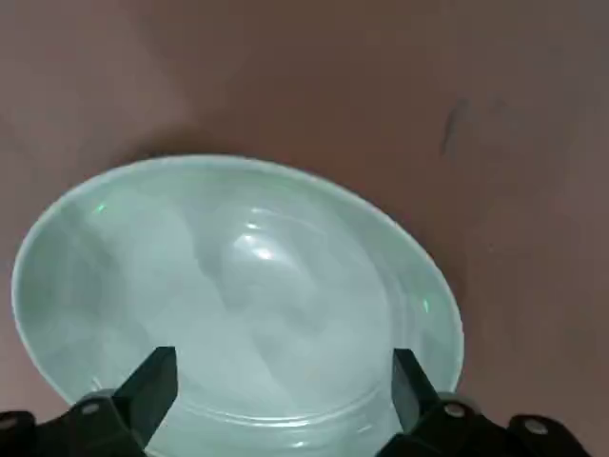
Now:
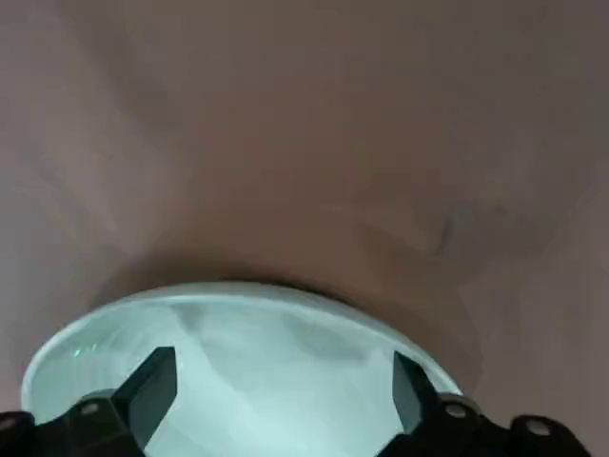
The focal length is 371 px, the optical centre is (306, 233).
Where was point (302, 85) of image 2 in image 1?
out of view
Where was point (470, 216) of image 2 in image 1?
[469, 117]
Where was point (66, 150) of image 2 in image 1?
[90, 44]
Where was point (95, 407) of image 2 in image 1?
on the gripper
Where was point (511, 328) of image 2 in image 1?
[508, 244]
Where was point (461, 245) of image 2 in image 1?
[460, 149]
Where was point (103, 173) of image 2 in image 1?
[123, 70]
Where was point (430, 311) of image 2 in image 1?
[430, 224]
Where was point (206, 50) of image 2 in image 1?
out of view
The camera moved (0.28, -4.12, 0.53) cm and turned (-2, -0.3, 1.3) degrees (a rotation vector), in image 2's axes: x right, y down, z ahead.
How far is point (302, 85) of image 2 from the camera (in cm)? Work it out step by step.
In image 1: out of view, so can't triangulate
Estimated depth: about 10.4 cm
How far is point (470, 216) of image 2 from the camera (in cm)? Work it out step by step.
In image 1: (469, 117)
Lens distortion: small
With the camera's turn undone = (469, 117) rotated by (2, 0.3, -1.3) degrees = (470, 99)
Disparity in y = 99 - 216 = -117 px
Pixels from centre = 99 - 233 = -134 px
Depth = (focal length * move down - pixels from centre * move ahead) / disparity = (371 * (-4.12) - (-134) * 0.53) / (-117) = (-1528.52 - (-71.02)) / (-117) = -1457.5 / (-117) = 12.5 cm
